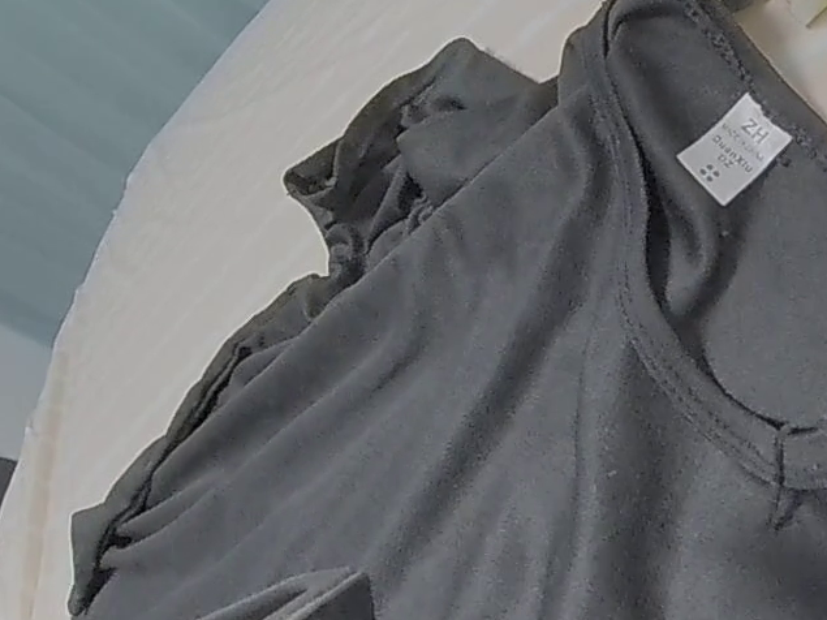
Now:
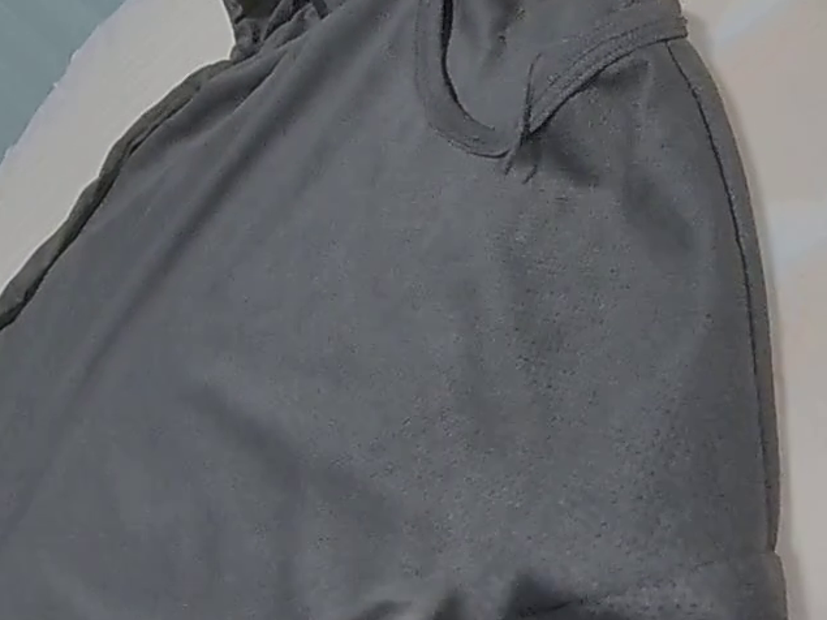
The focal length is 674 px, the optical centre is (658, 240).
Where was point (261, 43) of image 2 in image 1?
[366, 251]
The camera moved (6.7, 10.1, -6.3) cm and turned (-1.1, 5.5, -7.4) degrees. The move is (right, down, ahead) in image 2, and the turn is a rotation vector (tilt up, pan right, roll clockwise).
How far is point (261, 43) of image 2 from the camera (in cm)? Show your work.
Match in image 1: (366, 251)
Lens distortion: too large to triangulate
Depth by eye ~ 36.9 cm
